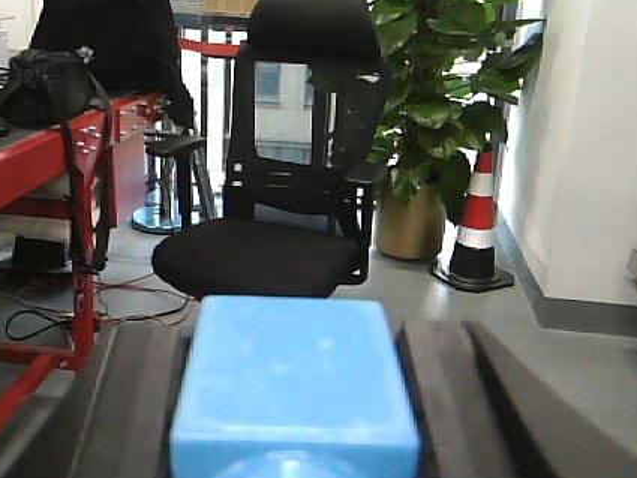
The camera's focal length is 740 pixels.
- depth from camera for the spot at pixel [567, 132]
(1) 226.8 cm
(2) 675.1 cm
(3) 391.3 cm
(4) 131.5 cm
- (1) 226.8 cm
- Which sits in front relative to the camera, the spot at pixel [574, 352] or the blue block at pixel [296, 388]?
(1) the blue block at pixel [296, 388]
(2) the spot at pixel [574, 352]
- (1) the blue block at pixel [296, 388]
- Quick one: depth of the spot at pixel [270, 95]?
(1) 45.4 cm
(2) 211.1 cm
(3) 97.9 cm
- (2) 211.1 cm
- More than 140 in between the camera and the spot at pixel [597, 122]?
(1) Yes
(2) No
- (2) No
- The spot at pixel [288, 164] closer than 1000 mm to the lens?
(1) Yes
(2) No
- (2) No
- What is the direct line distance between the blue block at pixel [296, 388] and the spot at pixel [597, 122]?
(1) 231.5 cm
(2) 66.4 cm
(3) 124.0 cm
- (1) 231.5 cm
